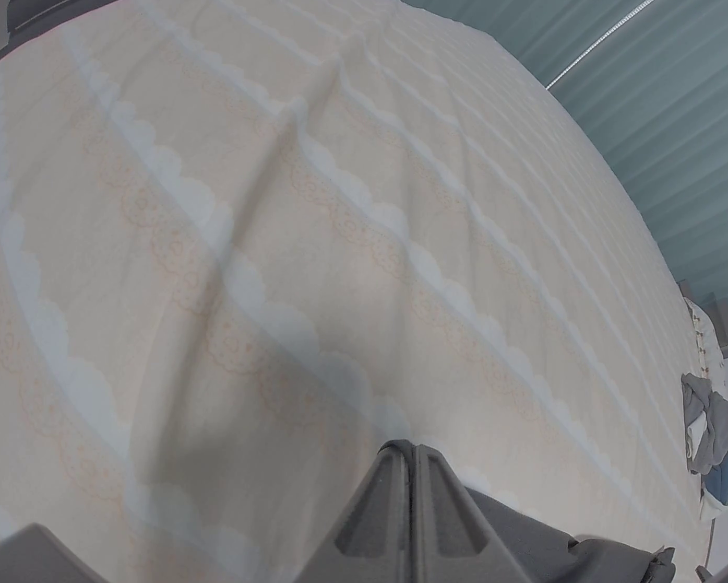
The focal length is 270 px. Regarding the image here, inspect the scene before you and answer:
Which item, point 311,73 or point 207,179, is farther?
point 311,73

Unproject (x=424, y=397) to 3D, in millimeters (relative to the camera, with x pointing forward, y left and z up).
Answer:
(114, -26, -48)

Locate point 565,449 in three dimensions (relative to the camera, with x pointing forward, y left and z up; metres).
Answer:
(0.134, -0.136, -0.108)

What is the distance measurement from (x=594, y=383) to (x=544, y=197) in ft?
0.665

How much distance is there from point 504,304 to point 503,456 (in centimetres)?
9.3

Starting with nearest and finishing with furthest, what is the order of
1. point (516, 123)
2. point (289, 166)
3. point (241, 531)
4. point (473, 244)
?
point (241, 531)
point (289, 166)
point (473, 244)
point (516, 123)

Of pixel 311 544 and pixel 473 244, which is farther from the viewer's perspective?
pixel 473 244

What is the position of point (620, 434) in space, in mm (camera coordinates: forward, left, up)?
(165, -241, -136)

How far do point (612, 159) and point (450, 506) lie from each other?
162.9 centimetres

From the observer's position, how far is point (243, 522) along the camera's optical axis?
0.071m

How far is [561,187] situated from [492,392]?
1.072 ft

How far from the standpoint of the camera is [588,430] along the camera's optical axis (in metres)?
0.149

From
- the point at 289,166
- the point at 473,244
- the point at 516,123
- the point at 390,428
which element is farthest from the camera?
the point at 516,123

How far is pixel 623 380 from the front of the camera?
0.198 m

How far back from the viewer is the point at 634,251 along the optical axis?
409mm

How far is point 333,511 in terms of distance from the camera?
0.272 feet

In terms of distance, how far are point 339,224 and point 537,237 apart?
18.3 centimetres

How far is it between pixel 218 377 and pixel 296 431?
0.034 m

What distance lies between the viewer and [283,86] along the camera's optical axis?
0.158 m

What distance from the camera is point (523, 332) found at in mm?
156

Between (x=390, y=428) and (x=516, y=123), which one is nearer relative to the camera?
(x=390, y=428)

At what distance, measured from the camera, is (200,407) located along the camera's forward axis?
3.23 inches

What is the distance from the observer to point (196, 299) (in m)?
0.091
